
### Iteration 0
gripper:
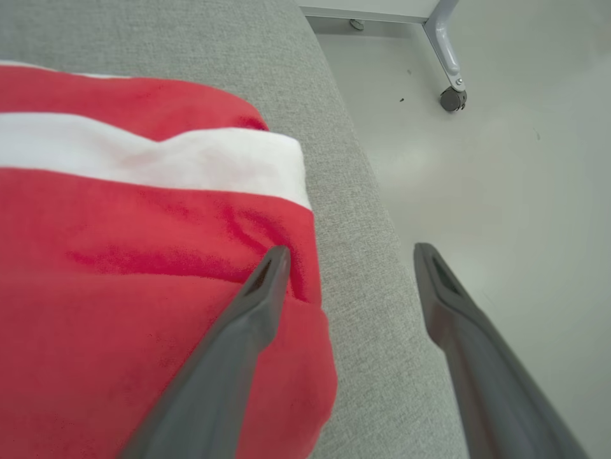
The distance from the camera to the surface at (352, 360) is 5.4 inches.

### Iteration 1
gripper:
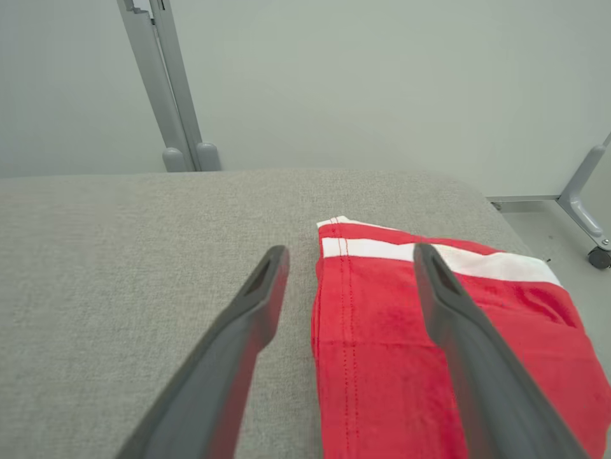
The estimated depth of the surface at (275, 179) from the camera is 11.7 inches.
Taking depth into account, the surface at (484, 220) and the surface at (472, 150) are 18.0 inches apart.
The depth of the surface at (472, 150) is 25.8 inches.

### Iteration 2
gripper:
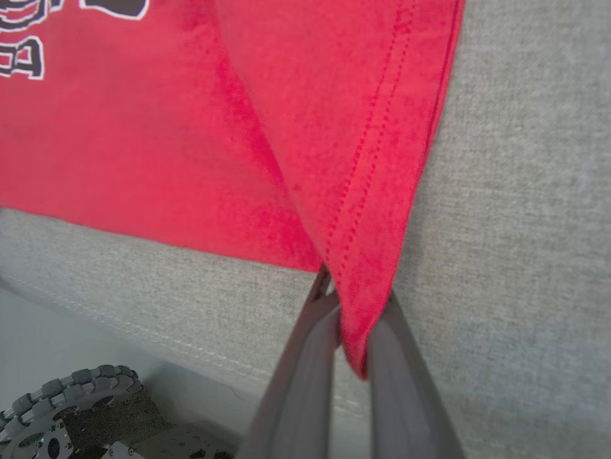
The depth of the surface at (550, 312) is 2.8 inches.
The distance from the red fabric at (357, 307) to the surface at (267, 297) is 1.7 inches.
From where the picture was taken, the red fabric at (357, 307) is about 3.0 inches away.
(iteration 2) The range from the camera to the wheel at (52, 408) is 15.8 inches.
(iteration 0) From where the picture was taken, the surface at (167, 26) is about 5.9 inches away.
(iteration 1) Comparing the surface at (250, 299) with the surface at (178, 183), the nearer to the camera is the surface at (250, 299).
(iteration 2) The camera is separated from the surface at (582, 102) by 2.7 inches.
